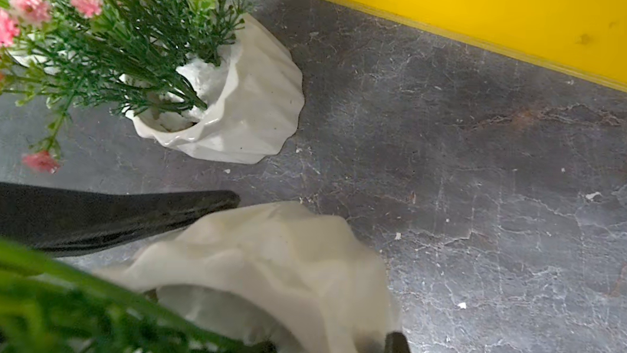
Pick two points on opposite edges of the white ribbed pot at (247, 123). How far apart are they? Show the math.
Real span ≈ 8.6 cm
Edges: (181, 150), (291, 59)
Apparent span = √((291 - 181)² + (150 - 59)²) = 143 px
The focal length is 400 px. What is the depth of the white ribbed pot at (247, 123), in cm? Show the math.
Distance from the camera = focal length × real span / apparent span = 400 × 8.6 / 143 = 24.1 cm
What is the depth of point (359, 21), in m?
0.28
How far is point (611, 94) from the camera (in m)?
0.23
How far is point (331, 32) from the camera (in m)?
0.28
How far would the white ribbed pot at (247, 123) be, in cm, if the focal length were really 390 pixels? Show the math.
Distance from the camera = focal length × real span / apparent span = 390 × 8.6 / 143 = 23.5 cm
